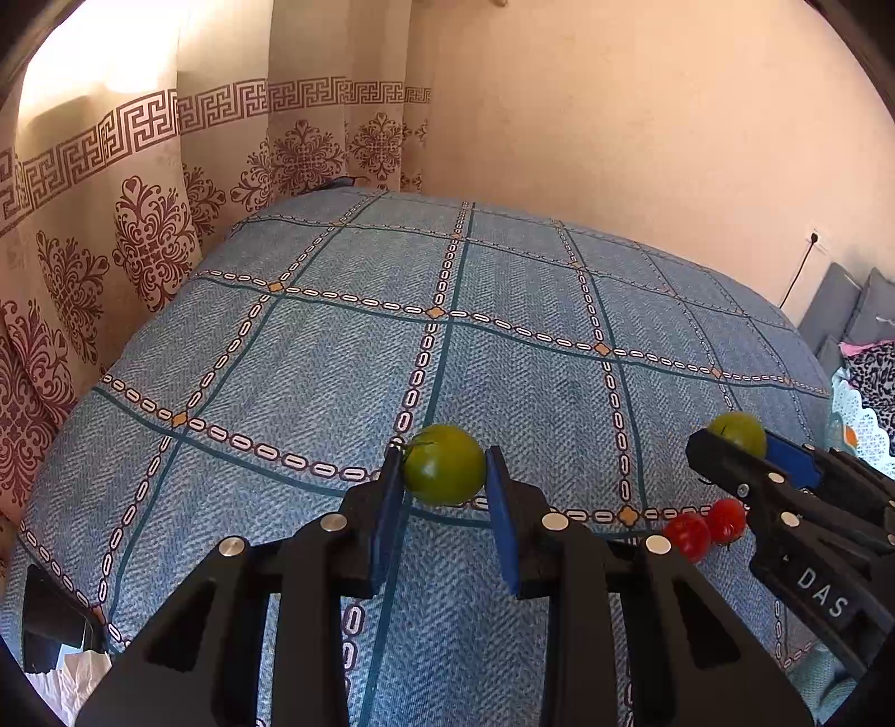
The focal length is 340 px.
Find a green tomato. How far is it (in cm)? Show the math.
Location: (442, 460)
Edge pixels: (403, 464), (485, 464)
Size in the image = 485 - 403 = 82 px
Real size ≈ 2.7 cm
Depth = focal length * real size / size in the image = 340 * 2.7 / 82 = 11.2 cm
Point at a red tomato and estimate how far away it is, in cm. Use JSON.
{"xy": [688, 531], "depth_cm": 12.3}
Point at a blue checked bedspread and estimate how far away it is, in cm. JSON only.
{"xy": [349, 319], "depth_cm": 22.5}
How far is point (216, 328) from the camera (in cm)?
20.4
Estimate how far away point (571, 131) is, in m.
0.780
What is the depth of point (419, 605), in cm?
11.3
